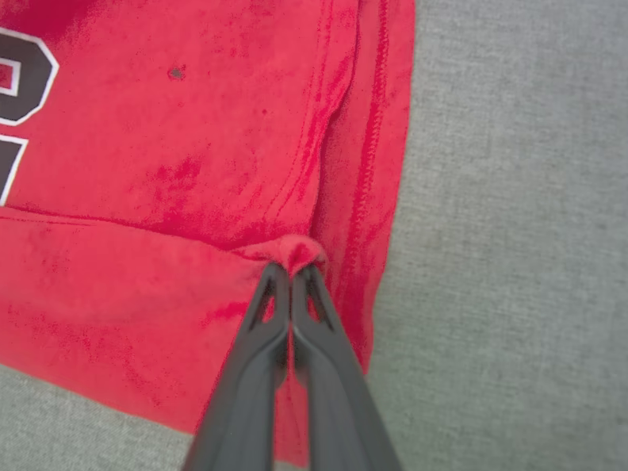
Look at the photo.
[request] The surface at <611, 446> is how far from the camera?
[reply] 0.139 m
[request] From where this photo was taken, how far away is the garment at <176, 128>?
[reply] 0.170 m
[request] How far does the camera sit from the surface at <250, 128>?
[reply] 0.168 m
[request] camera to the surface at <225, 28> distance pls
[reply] 0.180 m
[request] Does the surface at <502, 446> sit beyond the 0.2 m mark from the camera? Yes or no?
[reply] no
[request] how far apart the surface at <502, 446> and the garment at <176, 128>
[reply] 0.181 m
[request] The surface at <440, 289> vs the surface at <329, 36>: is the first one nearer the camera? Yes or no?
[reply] yes
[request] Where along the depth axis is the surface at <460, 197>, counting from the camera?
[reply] 0.160 m
